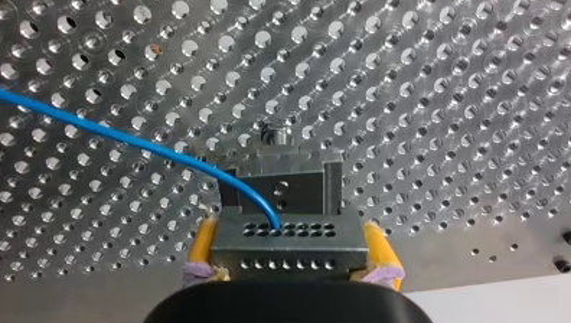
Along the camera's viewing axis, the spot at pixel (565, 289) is 36cm out.
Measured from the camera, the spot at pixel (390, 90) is 26cm away.
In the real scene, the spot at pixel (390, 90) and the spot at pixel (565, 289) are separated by 25cm, point to point.
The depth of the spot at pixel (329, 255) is 12cm.
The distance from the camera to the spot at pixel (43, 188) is 28cm.
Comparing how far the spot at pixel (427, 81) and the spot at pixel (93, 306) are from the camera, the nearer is the spot at pixel (427, 81).
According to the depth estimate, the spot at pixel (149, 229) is 30cm from the camera.
